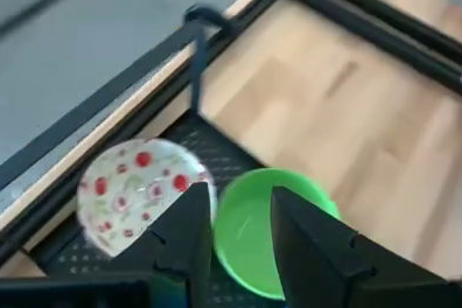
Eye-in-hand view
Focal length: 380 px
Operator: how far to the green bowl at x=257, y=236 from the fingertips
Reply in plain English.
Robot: About 28.8 cm.
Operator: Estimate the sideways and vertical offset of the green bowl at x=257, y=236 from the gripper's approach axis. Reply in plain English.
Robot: You'd move 3.6 cm to the right and 17.1 cm down.
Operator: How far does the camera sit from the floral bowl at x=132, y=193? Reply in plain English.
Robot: Looks like 38.5 cm.
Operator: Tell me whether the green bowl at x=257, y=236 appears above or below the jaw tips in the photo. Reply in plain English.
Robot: In the photo, the green bowl at x=257, y=236 is below the jaw tips.
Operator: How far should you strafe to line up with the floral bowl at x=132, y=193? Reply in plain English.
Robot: Maybe 9.1 cm to the left.
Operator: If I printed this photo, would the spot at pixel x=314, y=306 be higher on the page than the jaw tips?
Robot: No.
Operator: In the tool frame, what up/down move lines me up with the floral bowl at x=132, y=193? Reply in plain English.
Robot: It's 13.1 cm down in the gripper's frame.
